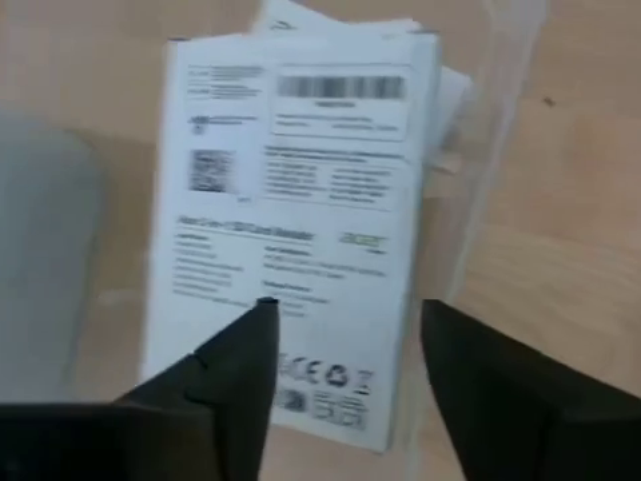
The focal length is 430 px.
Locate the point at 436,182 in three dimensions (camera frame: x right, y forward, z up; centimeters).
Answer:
(4.4, 16.6, 2.2)

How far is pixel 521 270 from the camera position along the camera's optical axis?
0.158 metres

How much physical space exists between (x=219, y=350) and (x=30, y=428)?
0.041 metres

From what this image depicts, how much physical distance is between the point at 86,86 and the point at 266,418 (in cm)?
19.5

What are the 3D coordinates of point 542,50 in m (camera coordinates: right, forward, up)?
(0.080, 0.157, 0.068)

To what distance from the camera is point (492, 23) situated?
6.35 inches

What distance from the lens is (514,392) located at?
66mm

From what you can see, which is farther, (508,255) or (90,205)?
(90,205)

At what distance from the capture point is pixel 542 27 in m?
0.157

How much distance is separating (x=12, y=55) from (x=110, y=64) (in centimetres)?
6.1

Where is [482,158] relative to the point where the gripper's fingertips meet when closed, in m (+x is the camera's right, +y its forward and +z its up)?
(0.053, 0.052, 0.049)

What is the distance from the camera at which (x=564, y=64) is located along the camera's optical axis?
0.155 metres

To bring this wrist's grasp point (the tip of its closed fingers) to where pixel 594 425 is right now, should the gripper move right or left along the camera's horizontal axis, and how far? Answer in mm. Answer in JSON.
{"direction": "right", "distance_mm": 24}

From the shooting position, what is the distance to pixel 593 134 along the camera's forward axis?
0.500ft

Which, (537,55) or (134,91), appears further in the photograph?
(134,91)

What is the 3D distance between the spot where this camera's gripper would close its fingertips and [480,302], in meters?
0.074

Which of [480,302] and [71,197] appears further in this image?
[71,197]

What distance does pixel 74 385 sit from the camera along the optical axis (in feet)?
0.685

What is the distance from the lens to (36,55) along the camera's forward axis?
0.706 ft

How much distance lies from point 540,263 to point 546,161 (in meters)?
0.037

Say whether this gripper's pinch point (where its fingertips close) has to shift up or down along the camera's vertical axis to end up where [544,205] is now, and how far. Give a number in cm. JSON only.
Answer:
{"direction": "up", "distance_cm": 3.2}

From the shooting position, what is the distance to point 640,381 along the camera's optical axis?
147mm

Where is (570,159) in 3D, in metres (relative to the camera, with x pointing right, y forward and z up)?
(0.088, 0.154, 0.028)

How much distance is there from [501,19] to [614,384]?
0.445 ft

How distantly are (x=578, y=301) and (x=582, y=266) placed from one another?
0.012 metres
